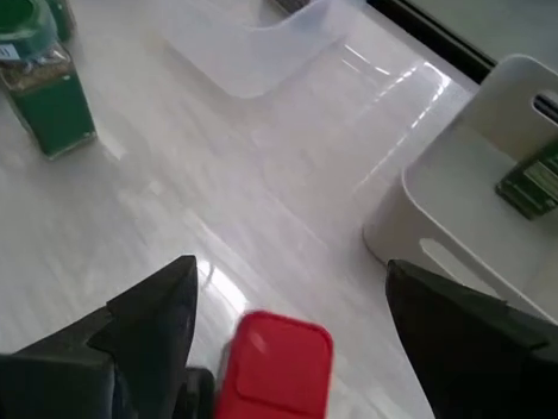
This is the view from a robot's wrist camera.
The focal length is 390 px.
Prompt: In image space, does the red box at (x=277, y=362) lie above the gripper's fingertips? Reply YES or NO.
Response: NO.

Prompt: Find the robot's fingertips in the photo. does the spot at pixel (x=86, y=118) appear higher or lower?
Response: Higher.

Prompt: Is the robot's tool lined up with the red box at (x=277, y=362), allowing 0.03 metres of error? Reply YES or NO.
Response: NO.

